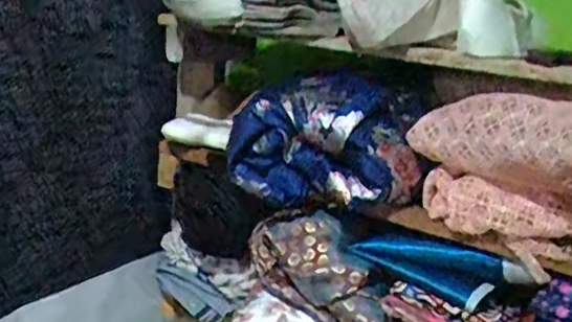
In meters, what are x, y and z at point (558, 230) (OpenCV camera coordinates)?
(0.336, 0.086, 0.746)

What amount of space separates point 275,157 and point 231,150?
3.47 inches

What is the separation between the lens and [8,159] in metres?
0.878

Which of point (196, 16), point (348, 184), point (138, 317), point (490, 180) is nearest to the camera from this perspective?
point (490, 180)

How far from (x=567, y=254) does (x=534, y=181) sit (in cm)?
9.7

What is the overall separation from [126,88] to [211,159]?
0.225 meters

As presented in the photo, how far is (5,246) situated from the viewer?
906mm

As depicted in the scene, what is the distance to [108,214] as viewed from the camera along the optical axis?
1.055 m

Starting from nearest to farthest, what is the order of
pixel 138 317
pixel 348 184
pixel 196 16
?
1. pixel 348 184
2. pixel 196 16
3. pixel 138 317

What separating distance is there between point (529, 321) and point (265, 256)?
1.184ft

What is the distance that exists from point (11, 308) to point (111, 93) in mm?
377

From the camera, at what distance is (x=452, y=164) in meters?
0.792

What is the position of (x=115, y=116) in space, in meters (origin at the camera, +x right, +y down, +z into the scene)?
(-0.292, -0.076, 1.040)

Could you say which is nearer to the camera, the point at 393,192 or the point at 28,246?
the point at 393,192

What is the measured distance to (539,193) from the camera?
720 mm

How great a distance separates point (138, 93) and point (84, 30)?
0.149 meters

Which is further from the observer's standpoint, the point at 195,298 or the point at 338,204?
the point at 195,298

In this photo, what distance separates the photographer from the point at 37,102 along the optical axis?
91.0 cm

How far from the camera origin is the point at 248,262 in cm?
95.7

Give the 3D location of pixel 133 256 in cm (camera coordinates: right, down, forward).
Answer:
(-27.7, 17.4, 110.2)

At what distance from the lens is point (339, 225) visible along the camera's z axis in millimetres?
859

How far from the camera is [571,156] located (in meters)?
0.638
